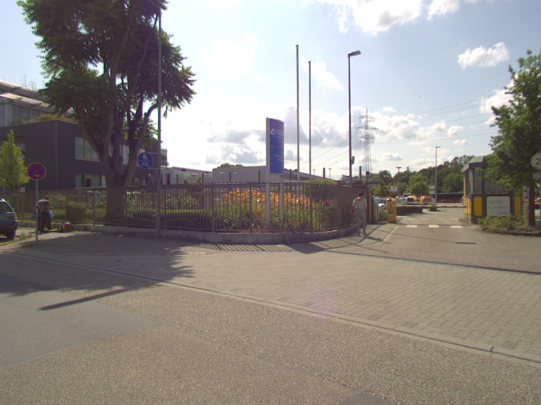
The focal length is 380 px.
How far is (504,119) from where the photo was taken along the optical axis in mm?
14653

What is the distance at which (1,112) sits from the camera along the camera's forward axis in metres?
40.3

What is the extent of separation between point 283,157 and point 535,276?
8.90 meters

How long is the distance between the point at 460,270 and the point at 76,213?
1665 cm

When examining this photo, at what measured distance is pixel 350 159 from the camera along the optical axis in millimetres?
18677

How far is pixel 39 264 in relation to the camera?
9533mm

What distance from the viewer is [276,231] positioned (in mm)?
12489

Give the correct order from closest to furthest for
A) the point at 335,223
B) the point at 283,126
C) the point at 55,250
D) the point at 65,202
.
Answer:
1. the point at 55,250
2. the point at 283,126
3. the point at 335,223
4. the point at 65,202

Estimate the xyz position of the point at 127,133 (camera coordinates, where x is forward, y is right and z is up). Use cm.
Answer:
(1837, -707, 332)

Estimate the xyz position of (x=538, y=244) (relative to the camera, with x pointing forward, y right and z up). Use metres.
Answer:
(11.67, 8.09, -1.23)

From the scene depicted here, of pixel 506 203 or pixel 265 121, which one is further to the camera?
pixel 506 203

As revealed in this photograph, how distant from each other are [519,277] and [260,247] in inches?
263

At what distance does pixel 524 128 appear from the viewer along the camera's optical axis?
1434 centimetres

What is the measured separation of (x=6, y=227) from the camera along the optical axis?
15.3 m

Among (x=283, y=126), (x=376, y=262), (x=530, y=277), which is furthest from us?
(x=283, y=126)

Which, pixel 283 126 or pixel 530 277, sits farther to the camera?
pixel 283 126

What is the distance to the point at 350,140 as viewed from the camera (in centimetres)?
1871

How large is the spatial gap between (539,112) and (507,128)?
5.53ft

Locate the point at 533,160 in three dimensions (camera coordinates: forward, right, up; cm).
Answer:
(1445, 988, 155)

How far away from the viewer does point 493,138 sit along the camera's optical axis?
1642 cm

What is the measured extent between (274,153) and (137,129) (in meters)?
9.02

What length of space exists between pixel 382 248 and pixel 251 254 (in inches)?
161
